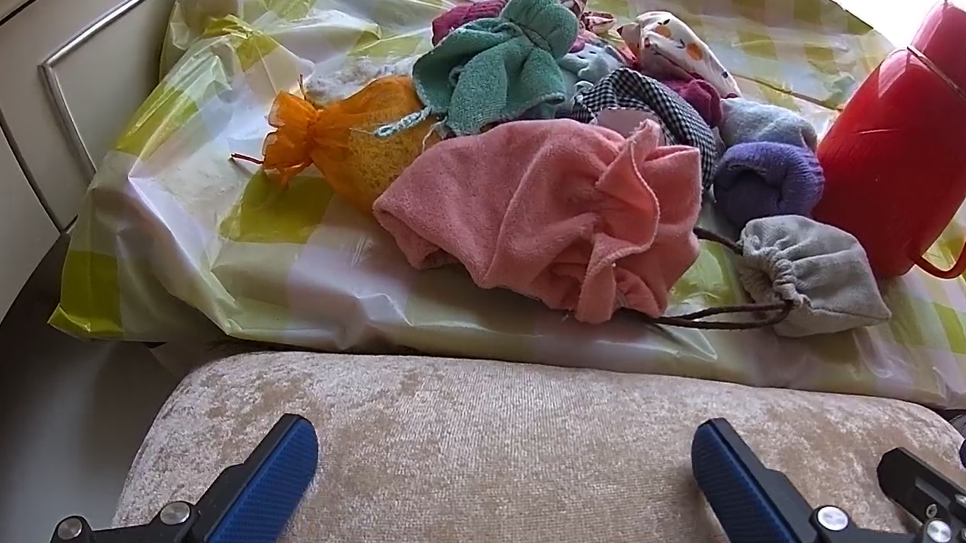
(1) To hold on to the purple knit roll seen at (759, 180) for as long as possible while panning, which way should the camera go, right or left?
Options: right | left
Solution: right
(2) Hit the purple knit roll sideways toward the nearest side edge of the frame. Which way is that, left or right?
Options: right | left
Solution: right
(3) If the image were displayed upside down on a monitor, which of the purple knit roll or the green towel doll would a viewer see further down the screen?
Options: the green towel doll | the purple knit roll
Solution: the green towel doll
